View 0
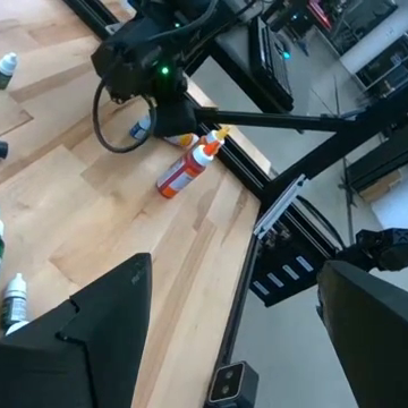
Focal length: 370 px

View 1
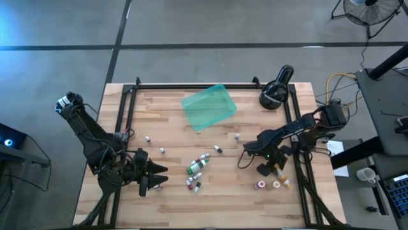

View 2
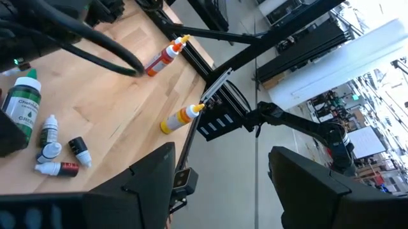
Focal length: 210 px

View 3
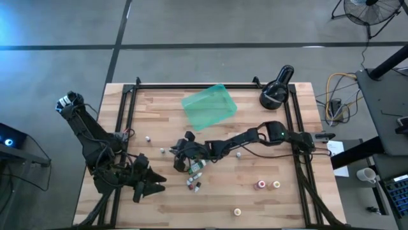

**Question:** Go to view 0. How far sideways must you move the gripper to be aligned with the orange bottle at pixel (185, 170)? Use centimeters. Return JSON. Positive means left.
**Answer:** {"left_cm": 4.0}

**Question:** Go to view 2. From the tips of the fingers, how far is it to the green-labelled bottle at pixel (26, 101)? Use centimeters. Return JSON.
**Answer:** {"answer_cm": 28.4}

